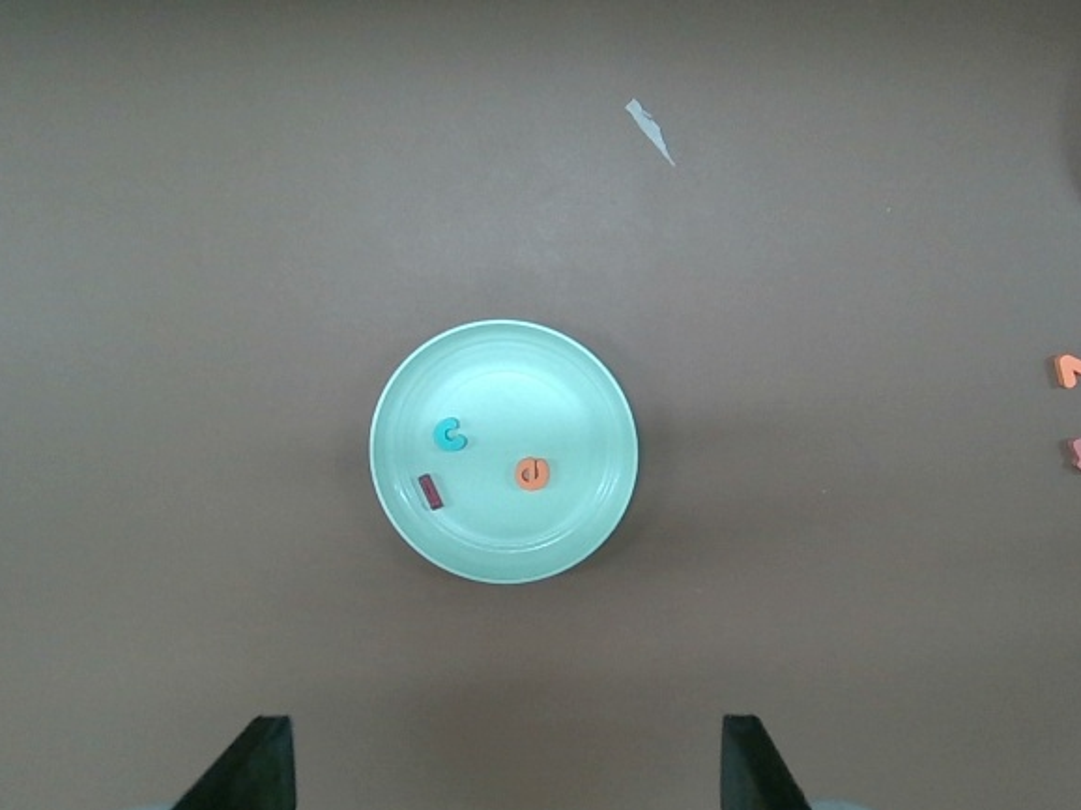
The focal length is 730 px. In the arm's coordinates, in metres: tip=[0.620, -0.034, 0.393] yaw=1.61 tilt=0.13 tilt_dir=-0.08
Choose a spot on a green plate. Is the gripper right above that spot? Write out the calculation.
Green plate: at (543, 416)
Where the gripper would land: (550, 426)
Offset right in the image ≈ -0.006 m
Offset up in the image ≈ 0.008 m
Image right, in the arm's axes = (cos(yaw), sin(yaw)) = (cos(1.61), sin(1.61)) = (-0.039, 0.999)
Image up, in the arm's axes = (-sin(yaw), cos(yaw)) = (-0.999, -0.039)
Move = offset right × image right + offset up × image up = -0.006 × (-0.039, 0.999) + 0.008 × (-0.999, -0.039) = (-0.008, -0.006) m
New position = tip + move = (0.620, -0.034) + (-0.008, -0.006) = (0.612, -0.040) m
Length of the move = √((-0.008)² + (-0.006)²) = 0.010 m
Lined up (within 0.02 m)? 0.010 < 0.02, so yes
